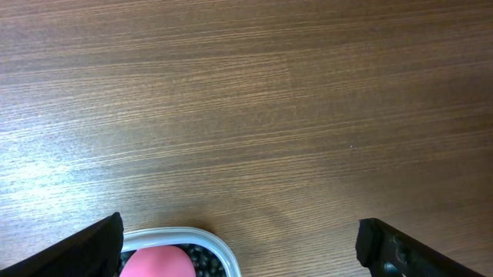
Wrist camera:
How far ahead of the fingertips, in the direction they point, is the pink scoop?

2.7 inches.

The pink scoop: left or right of the hand?

Left.

